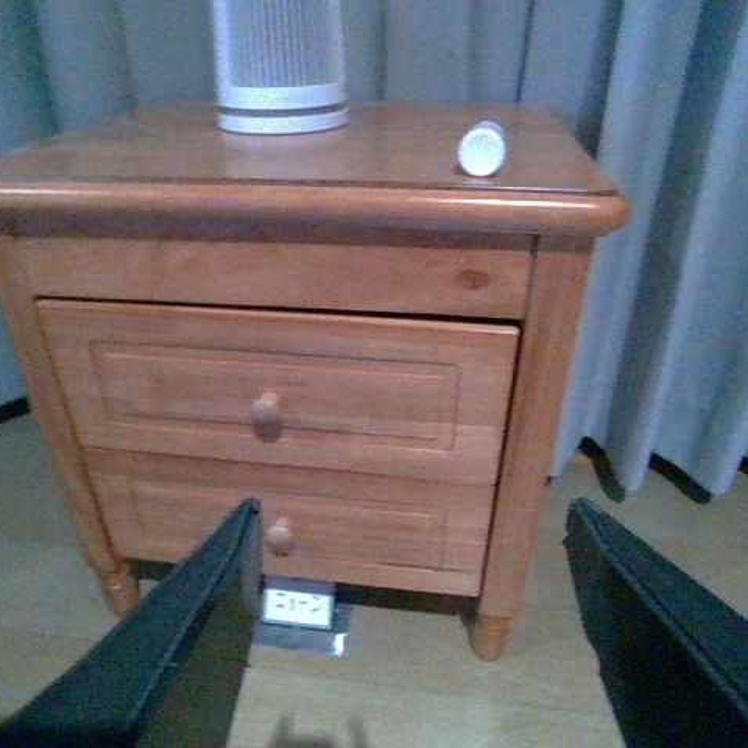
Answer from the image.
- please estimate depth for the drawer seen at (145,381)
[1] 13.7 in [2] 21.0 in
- 2
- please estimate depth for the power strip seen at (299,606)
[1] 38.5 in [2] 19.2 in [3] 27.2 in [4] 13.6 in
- 3
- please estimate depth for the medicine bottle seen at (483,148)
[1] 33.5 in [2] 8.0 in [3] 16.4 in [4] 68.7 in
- 3
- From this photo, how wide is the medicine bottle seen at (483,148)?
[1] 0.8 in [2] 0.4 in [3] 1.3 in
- 3
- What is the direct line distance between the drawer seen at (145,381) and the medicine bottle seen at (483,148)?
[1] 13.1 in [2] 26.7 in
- 1
